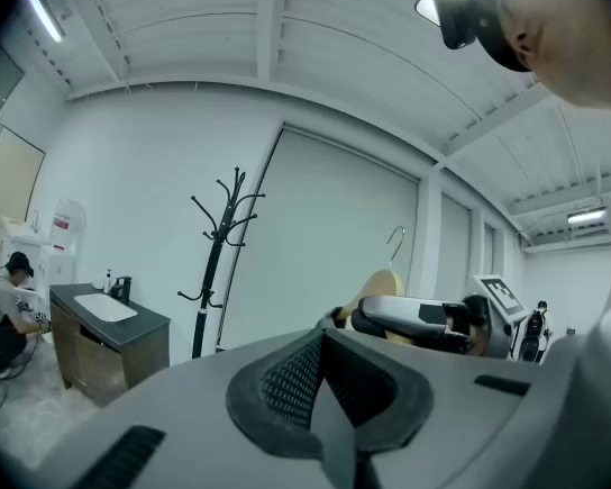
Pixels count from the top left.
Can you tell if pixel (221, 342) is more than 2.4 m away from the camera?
no
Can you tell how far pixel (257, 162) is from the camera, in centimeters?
about 122.4 cm
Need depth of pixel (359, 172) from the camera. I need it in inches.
about 61.4 in
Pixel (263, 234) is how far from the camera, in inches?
about 52.2 in
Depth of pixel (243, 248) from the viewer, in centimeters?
about 128.7 cm
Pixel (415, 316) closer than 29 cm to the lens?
yes
